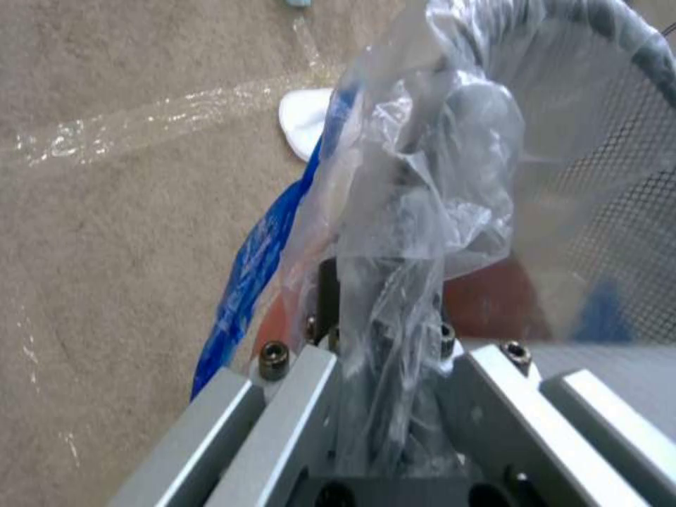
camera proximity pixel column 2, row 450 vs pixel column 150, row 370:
pixel column 2, row 450
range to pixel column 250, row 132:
54.8 centimeters
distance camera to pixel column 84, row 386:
33.7 centimeters
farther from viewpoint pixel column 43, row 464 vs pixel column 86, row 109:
pixel column 86, row 109
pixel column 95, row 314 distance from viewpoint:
35.6 centimeters
